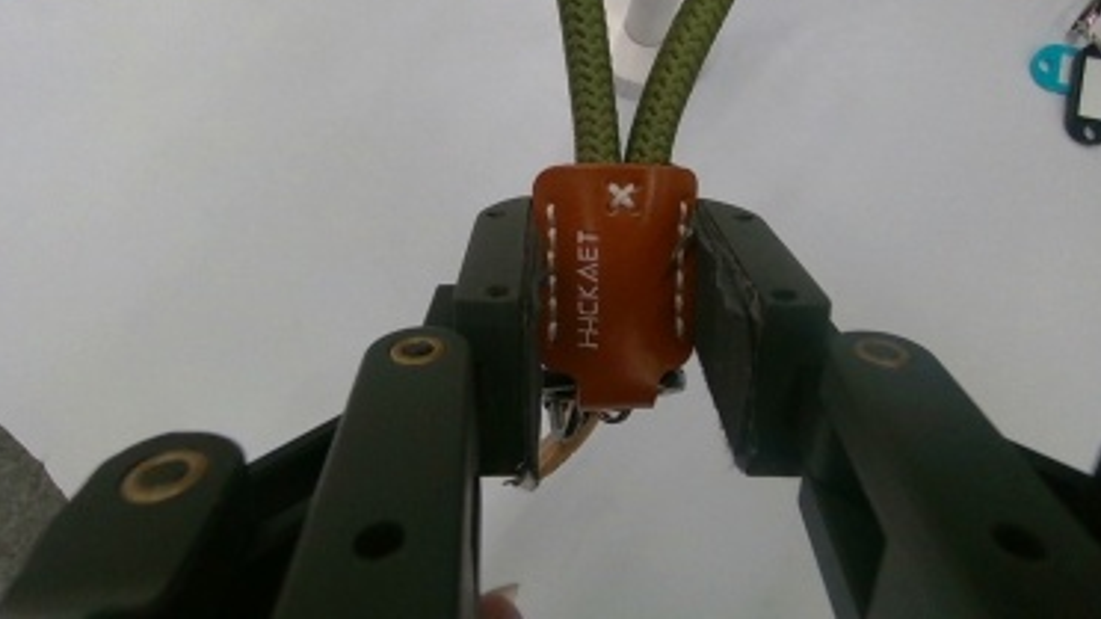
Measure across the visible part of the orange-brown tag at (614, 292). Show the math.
Physical size ~ 4.0 cm
Edges: (614, 167), (614, 407)
Size in the image = 407 - 167 = 240 px
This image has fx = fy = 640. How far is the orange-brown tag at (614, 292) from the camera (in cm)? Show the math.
Distance from the camera = focal length * physical size / size in the image = 640 * 4.0 / 240 = 10.7 cm
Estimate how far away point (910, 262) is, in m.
0.277
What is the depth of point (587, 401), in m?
0.109
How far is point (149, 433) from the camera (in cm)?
25.1
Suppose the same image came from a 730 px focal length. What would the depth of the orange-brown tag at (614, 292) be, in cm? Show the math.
Distance from the camera = focal length * physical size / size in the image = 730 * 4.0 / 240 = 12.2 cm
